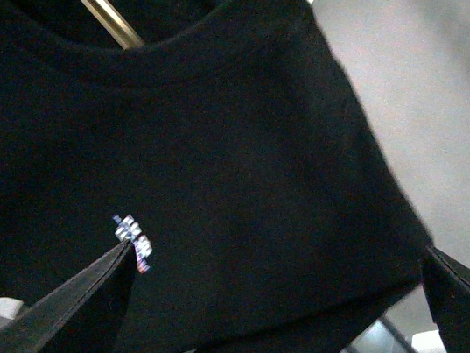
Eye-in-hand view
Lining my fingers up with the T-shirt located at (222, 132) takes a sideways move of 19 millimetres to the left.
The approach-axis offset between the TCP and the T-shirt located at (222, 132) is 62 millimetres.
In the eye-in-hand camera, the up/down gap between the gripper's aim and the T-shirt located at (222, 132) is 13 millimetres up.
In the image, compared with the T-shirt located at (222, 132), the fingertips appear lower.
